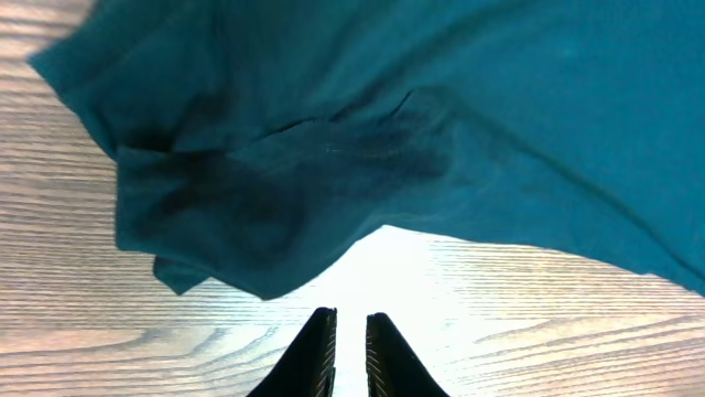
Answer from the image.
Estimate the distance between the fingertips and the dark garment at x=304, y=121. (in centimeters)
10.1 cm

